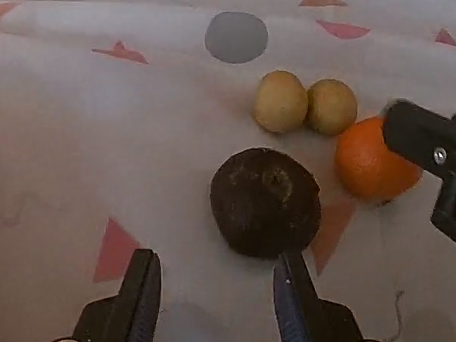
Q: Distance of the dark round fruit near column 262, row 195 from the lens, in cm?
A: 16 cm
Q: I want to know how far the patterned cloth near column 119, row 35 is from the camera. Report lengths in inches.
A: 8 in
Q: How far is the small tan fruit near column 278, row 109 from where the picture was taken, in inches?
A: 8 in
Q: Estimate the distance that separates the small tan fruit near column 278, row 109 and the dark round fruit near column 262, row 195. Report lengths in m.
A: 0.05 m
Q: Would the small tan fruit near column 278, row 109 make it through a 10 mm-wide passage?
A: no
